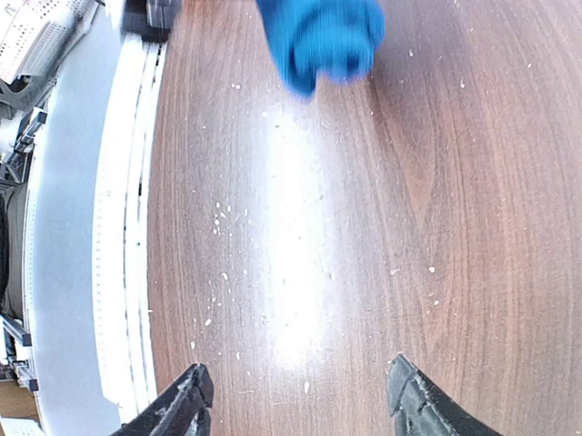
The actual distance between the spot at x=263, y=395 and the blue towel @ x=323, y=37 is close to 25 cm.
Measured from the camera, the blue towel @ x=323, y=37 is 14 cm away.
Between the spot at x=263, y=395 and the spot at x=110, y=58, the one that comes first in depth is the spot at x=263, y=395.
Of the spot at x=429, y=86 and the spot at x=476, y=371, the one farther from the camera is the spot at x=429, y=86.
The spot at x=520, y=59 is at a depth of 16 cm.
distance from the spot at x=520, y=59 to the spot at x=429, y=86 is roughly 8 cm
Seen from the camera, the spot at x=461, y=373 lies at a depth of 16 cm.
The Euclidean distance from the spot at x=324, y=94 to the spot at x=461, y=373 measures 23 cm.
